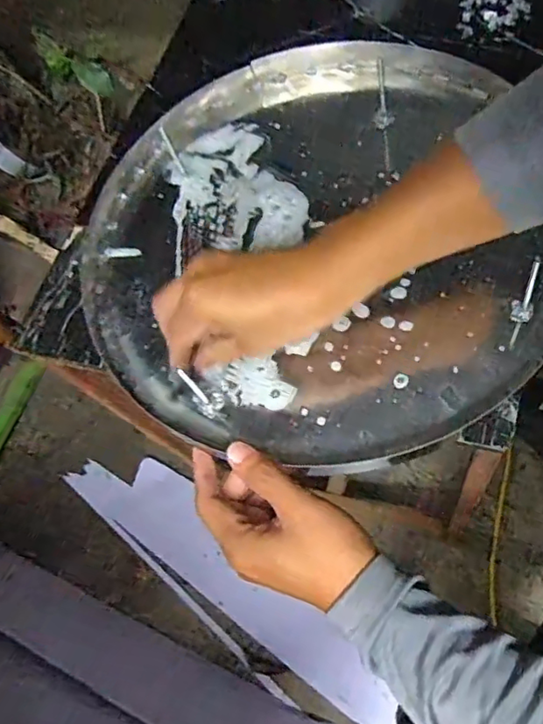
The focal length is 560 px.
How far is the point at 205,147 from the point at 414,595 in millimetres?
428

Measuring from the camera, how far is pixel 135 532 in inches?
40.20

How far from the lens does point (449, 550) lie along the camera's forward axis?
870mm

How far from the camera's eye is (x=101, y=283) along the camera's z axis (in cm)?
50.4

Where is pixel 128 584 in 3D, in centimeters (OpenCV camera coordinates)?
(-23.8, 38.2, 100.2)

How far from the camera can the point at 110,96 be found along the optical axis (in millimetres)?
1337

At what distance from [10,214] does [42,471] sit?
482 millimetres

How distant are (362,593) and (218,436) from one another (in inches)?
6.07

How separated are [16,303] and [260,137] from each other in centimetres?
69.5

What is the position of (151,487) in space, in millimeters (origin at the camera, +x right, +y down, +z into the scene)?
(-206, 224, 1038)

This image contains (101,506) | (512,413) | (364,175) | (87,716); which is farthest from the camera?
(101,506)

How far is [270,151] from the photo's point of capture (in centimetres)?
52.6

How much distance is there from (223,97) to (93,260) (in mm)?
204

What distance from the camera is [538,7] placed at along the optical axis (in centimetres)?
53.5

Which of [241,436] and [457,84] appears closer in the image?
[241,436]

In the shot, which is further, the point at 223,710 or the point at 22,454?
the point at 22,454

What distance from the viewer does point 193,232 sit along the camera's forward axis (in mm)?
506

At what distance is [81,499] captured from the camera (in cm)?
106.0

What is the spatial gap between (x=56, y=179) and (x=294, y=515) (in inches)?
39.95

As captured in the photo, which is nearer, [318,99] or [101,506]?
[318,99]

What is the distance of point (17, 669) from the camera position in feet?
2.52

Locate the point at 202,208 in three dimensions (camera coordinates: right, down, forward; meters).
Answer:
(-0.058, -0.136, 0.515)

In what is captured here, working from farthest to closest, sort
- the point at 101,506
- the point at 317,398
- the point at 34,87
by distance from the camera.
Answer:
the point at 34,87
the point at 101,506
the point at 317,398
